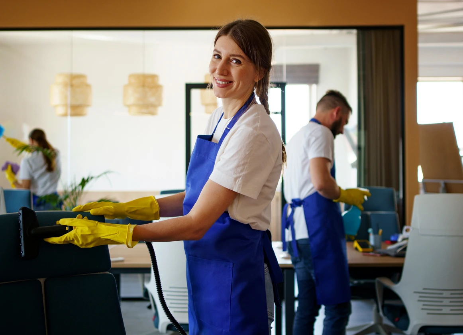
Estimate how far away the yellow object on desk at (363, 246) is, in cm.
271.3
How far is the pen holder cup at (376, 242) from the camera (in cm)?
266.0
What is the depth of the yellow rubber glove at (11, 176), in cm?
415.6
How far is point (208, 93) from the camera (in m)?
4.316
